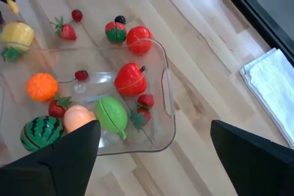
Prompt: Report fingertip-to-red pepper located at (131, 79) range.
a: 20.7 cm
b: 39.8 cm
Response: a

Prompt: Report fingertip-to-cherry located at (82, 75) range.
a: 12.6 cm
b: 27.1 cm
Response: b

Prompt: Report fingertip-to-striped watermelon located at (40, 133) range.
a: 80.3 cm
b: 43.0 cm
c: 23.0 cm
d: 149.9 cm
Response: c

